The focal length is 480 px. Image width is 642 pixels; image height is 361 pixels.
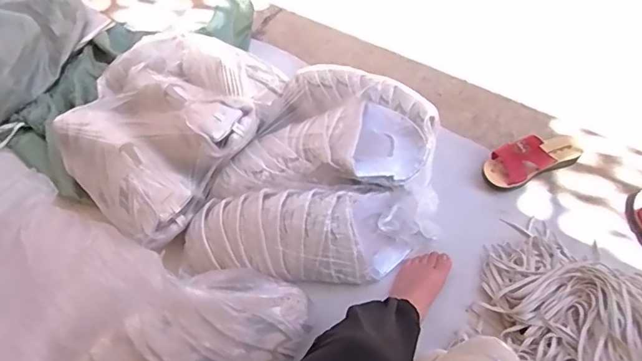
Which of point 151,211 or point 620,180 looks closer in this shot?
point 151,211

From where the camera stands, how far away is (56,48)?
1.255 meters

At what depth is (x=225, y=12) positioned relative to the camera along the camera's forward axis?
1.178m

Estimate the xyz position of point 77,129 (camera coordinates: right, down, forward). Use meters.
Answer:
(-0.469, -0.098, 0.932)

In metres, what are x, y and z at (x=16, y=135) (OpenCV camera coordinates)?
(-0.714, -0.106, 1.135)

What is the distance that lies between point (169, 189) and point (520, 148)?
709 millimetres

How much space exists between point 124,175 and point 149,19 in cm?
68.6

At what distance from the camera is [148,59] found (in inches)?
38.73

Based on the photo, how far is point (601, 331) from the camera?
2.586 ft

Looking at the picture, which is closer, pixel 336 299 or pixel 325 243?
pixel 325 243

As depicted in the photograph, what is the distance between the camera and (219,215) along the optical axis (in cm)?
87.9

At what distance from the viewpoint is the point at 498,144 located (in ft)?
3.665

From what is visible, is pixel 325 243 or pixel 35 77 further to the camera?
pixel 35 77

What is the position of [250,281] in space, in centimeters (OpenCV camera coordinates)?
(-11.5, 16.4, 78.8)

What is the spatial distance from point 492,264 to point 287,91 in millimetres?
546

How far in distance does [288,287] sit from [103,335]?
0.960 ft

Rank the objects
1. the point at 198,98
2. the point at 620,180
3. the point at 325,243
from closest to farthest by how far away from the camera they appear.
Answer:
the point at 325,243
the point at 198,98
the point at 620,180

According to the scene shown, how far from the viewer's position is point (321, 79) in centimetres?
101.7

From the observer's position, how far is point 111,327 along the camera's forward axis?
0.749 metres

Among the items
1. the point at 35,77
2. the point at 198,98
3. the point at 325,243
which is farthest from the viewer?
the point at 35,77

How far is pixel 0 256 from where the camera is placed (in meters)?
0.855

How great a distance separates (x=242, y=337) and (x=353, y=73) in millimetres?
572

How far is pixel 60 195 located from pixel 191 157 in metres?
0.348
